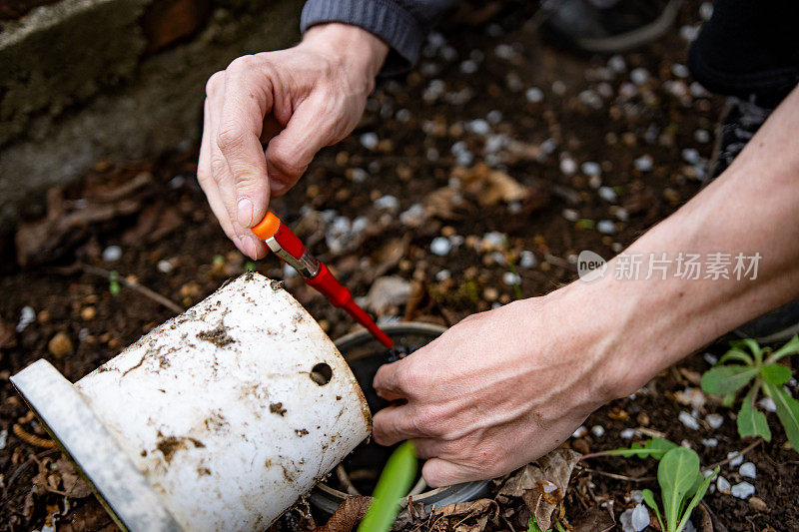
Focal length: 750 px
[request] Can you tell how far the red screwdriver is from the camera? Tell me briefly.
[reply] Looking through the camera, the red screwdriver is about 38.9 centimeters away.
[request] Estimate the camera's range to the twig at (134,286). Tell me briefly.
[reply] The estimated depth of the twig at (134,286) from the camera is 53.2 centimeters.
